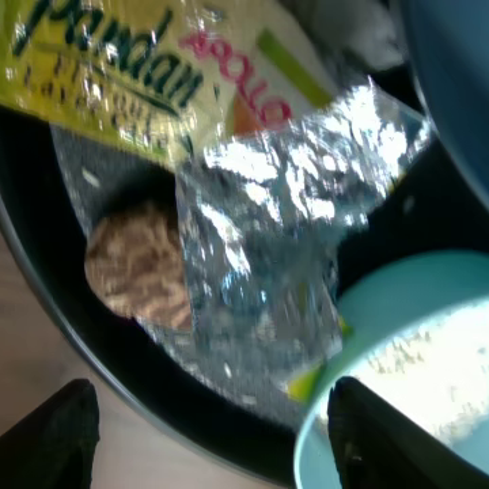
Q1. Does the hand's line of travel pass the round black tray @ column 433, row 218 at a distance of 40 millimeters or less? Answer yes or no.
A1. no

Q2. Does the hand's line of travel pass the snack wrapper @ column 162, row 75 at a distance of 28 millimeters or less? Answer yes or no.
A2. no

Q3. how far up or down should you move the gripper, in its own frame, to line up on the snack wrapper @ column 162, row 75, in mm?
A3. 62 millimeters up

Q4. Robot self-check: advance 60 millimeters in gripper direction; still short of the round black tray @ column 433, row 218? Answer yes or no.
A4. yes

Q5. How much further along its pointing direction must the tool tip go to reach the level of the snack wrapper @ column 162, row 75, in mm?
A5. 41 millimeters

